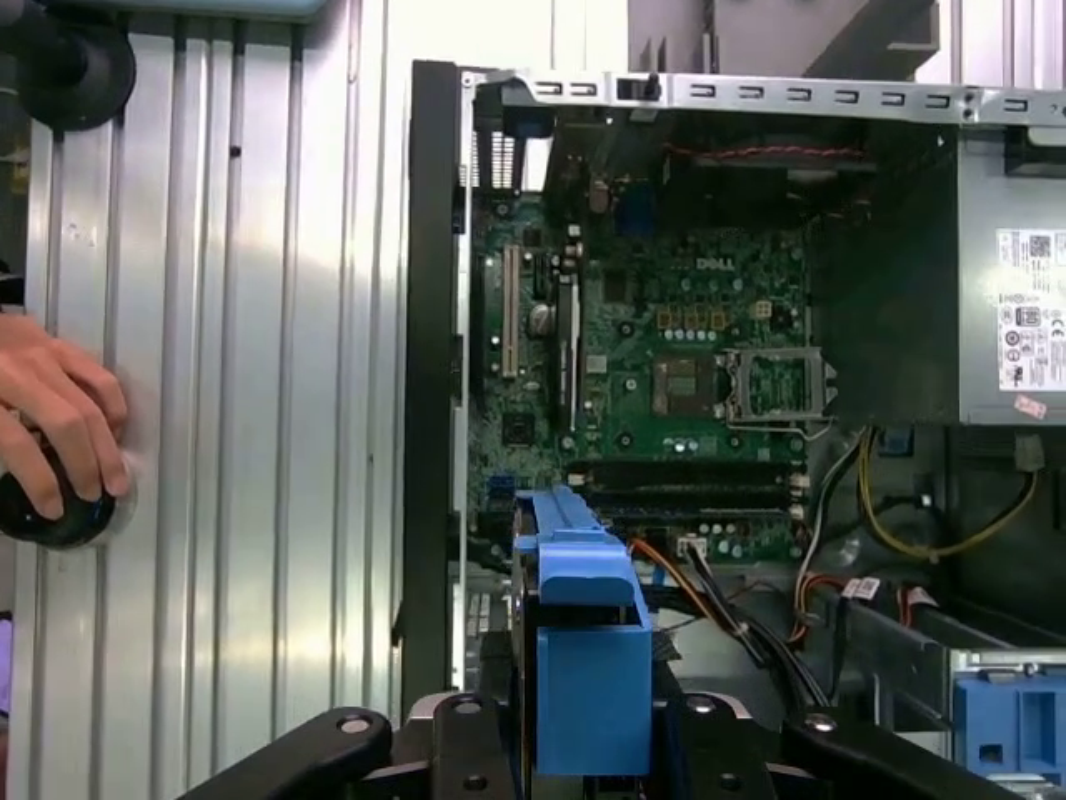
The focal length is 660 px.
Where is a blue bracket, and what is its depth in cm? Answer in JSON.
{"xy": [593, 667], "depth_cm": 12.0}
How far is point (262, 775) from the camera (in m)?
0.093
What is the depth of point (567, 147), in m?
0.357
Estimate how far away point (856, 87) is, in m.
0.295
